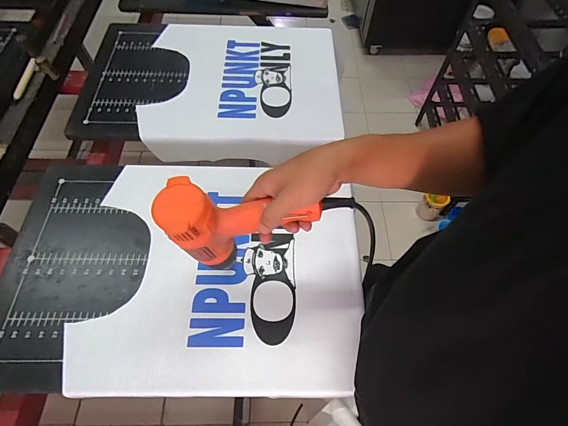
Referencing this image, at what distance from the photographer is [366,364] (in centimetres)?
36.8

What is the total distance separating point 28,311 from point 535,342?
65.0 centimetres

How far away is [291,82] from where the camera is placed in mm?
809

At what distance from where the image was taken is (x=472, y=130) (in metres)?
0.375

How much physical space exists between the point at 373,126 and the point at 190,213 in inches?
75.21

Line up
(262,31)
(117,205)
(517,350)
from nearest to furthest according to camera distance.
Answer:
(517,350), (117,205), (262,31)

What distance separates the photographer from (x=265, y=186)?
0.369 m

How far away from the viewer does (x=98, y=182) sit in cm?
65.0

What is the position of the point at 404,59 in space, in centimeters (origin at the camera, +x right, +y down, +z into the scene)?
(85.4, -108.7, 236.2)

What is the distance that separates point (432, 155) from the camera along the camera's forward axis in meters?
0.380

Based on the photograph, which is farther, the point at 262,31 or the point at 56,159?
the point at 262,31

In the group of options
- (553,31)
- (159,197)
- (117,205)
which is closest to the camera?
(159,197)

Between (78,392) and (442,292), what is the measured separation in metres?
0.500

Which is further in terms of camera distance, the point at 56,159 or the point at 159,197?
the point at 56,159

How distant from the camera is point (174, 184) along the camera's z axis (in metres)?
0.367

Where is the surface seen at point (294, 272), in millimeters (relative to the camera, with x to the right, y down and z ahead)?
(17, 102, 568)

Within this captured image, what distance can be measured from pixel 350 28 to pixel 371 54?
0.359 metres

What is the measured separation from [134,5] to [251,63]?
452mm

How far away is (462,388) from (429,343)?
0.132 feet

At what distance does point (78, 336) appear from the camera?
0.505 metres

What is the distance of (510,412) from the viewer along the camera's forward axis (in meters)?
0.220

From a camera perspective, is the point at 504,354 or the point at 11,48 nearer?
the point at 504,354

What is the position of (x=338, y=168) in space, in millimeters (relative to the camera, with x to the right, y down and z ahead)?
(57, -47, 349)
